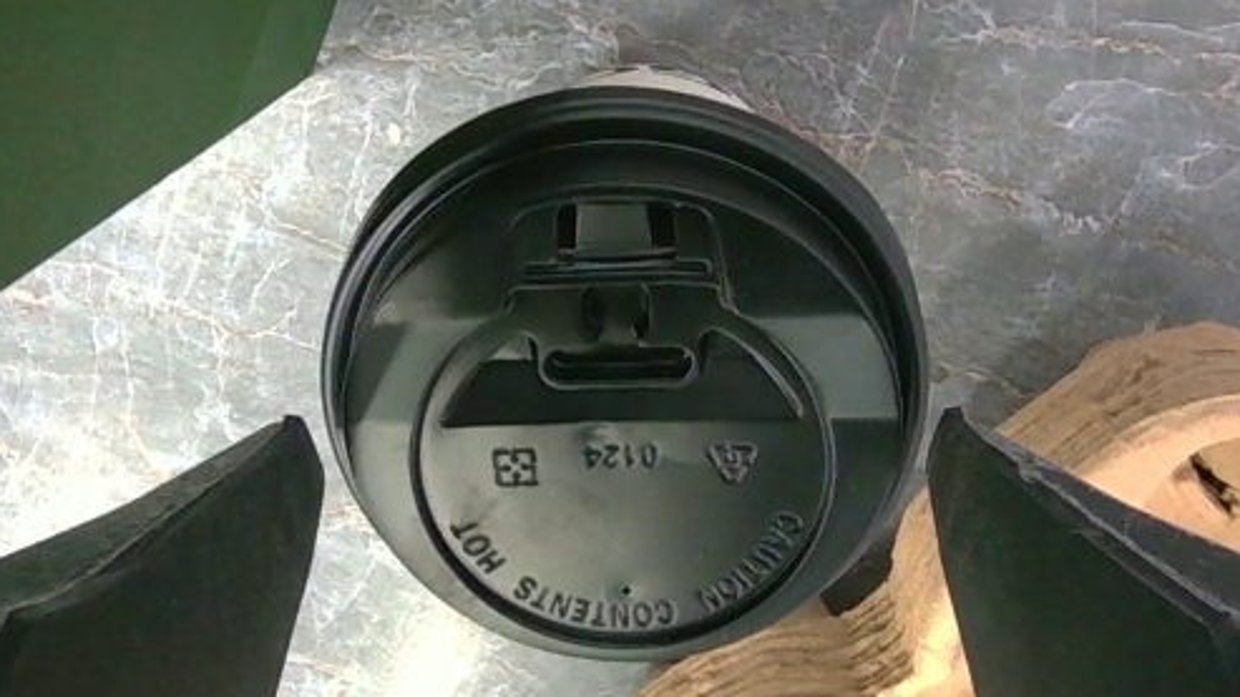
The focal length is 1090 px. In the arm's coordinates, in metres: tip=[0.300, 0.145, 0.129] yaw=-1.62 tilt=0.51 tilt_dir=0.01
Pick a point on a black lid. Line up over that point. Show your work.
Black lid: pixel (627, 361)
Where the gripper would land: (623, 428)
Error right in the image ≈ 0.000 m
Error up in the image ≈ 0.011 m
Image right, in the arm's axes = (cos(yaw), sin(yaw)) = (cos(-1.62), sin(-1.62)) = (-0.049, -0.999)
Image up, in the arm's axes = (-sin(yaw), cos(yaw)) = (0.999, -0.049)
Move = error right · image right + error up · image up = 0.000 · (-0.049, -0.999) + 0.011 · (0.999, -0.049) = (0.011, -0.001) m
Target = tip + move = (0.300, 0.145) + (0.011, -0.001) = (0.311, 0.144) m
Distance to move = √(0.011² + (-0.001)²) = 0.011 m
Lined up before moving (within 0.02 m)? 0.011 < 0.02, so yes
